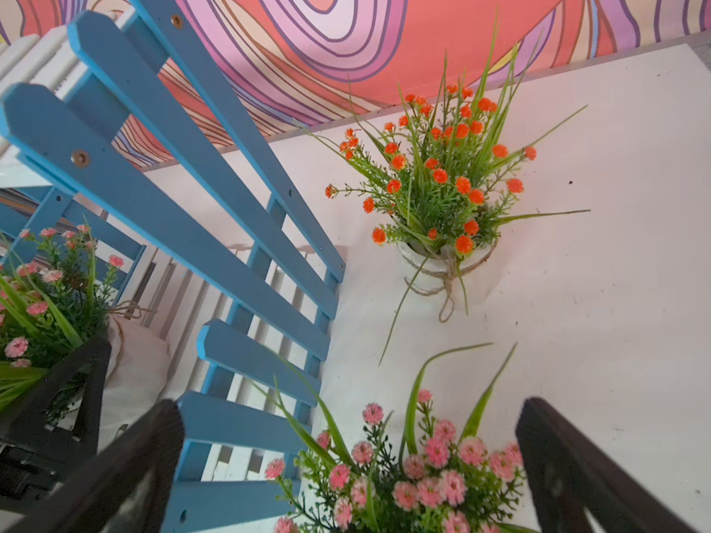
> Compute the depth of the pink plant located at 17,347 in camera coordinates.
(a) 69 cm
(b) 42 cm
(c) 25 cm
c
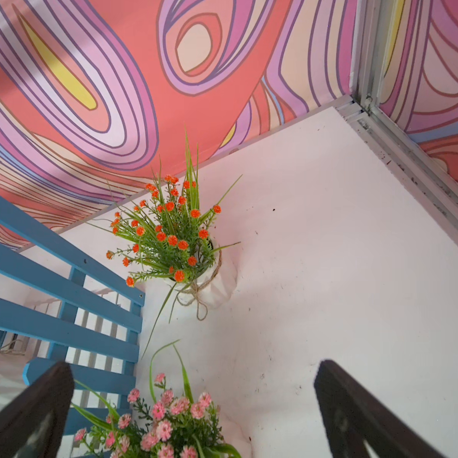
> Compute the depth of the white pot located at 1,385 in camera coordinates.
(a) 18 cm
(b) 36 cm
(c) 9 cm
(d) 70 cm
b
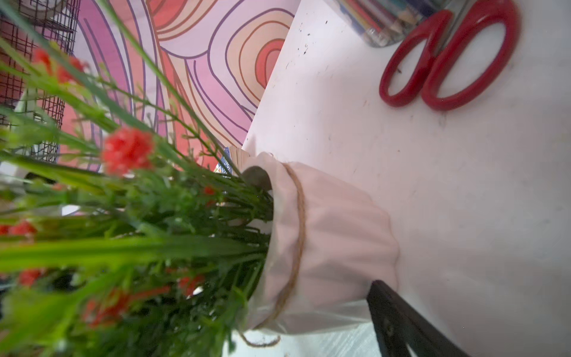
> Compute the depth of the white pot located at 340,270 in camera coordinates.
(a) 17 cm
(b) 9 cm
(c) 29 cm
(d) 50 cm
b
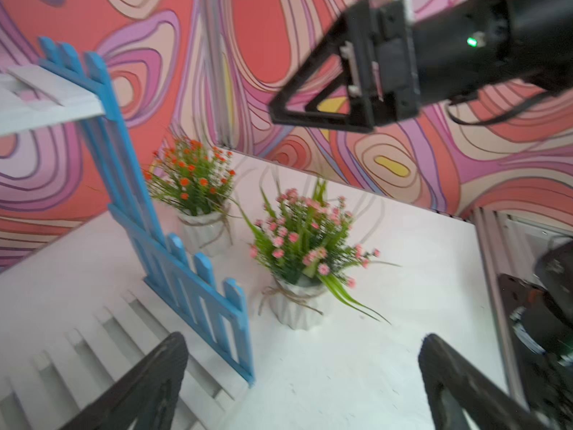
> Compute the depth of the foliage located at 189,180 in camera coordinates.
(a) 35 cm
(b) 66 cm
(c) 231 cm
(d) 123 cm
a
